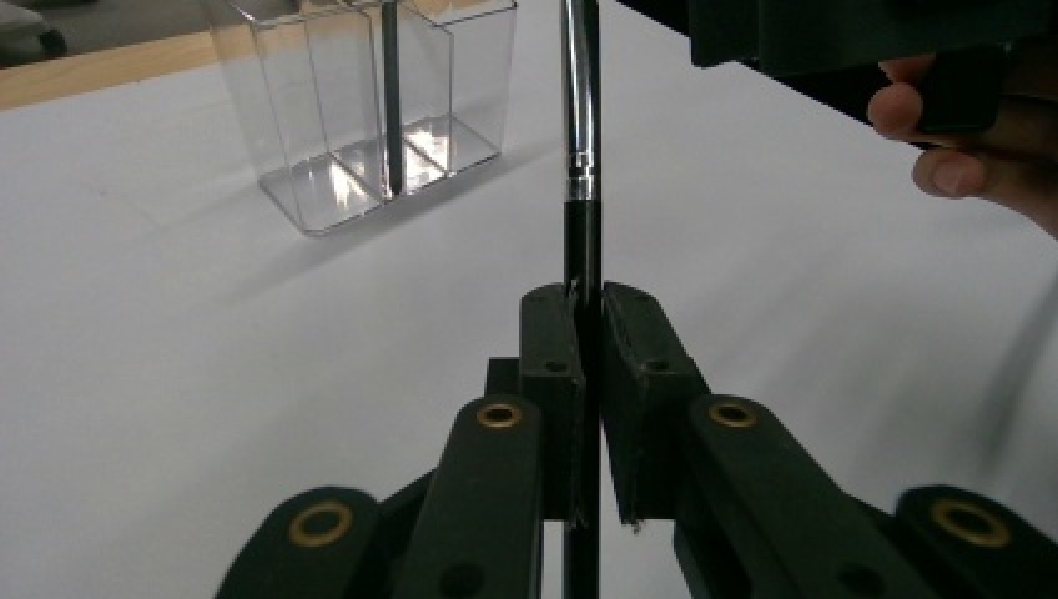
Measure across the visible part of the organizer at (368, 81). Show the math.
Physical size: about 13.1 cm
Opposite edges: (238, 117), (502, 117)
Size in the image = 502 - 238 = 264 px
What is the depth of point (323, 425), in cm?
19.7
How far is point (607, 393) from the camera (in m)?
0.086
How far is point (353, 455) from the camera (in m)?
0.191
